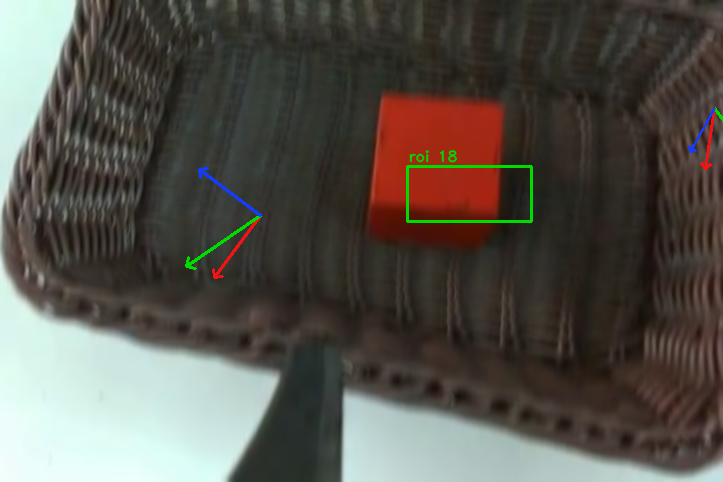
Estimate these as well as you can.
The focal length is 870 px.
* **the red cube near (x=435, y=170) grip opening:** 50 millimeters.
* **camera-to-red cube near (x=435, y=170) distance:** 341 millimeters.
